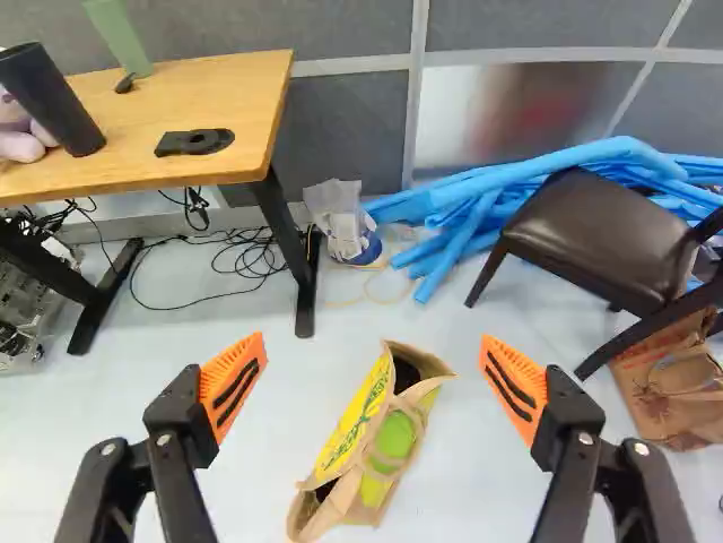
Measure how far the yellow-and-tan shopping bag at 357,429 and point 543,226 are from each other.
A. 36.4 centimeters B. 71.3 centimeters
B
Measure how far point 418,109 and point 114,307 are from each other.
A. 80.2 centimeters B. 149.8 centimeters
B
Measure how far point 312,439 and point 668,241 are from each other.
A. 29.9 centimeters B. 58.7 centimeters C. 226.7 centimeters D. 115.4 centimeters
D
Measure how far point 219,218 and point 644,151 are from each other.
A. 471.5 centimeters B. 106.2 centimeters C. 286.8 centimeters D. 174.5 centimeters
D
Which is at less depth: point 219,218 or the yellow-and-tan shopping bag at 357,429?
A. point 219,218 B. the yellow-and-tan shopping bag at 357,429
B
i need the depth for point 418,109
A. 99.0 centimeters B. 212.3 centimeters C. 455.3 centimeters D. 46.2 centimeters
A
